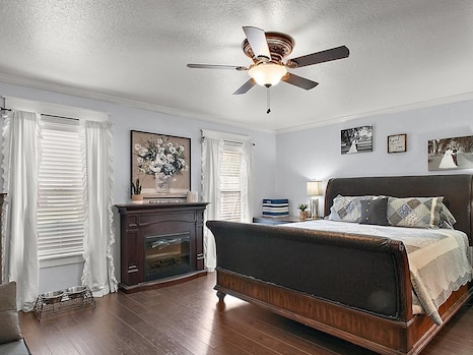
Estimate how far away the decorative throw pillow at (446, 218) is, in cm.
389.3
